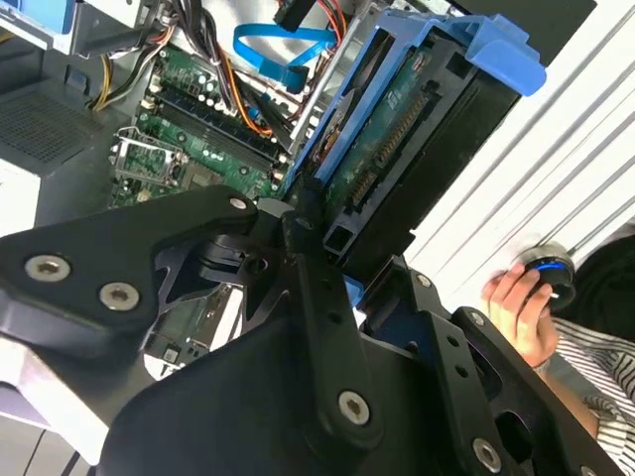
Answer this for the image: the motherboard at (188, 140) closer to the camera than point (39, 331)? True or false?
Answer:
False
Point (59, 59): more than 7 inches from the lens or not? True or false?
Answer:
True
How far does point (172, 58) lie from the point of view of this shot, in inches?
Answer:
15.0
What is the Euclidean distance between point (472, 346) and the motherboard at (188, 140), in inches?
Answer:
15.3
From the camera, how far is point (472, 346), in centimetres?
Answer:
11.4
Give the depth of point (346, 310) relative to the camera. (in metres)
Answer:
0.088
